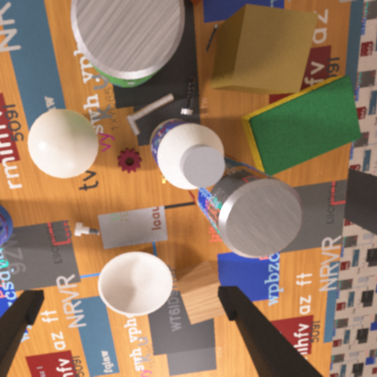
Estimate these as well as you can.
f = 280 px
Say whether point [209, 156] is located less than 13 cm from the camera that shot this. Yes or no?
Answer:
no
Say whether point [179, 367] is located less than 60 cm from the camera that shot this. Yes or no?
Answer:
yes
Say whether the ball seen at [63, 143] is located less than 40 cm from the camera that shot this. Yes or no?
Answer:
yes
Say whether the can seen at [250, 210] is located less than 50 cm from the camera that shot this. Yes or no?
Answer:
yes
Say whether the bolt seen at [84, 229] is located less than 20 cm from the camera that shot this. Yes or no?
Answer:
no
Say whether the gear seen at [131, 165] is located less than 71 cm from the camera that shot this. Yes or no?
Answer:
yes
